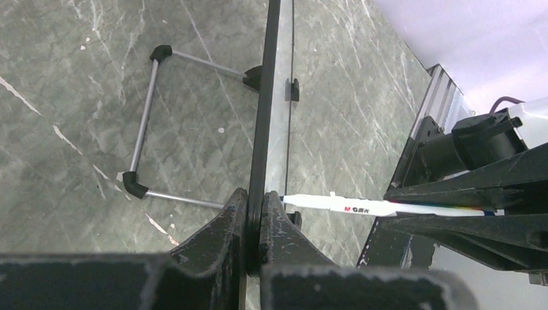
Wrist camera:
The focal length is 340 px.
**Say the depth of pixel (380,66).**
about 59.3 centimeters

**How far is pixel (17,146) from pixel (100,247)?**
about 9.5 centimeters

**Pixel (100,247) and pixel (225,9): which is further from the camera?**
pixel (225,9)

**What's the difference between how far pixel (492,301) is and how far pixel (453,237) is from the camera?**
about 34.8 centimeters

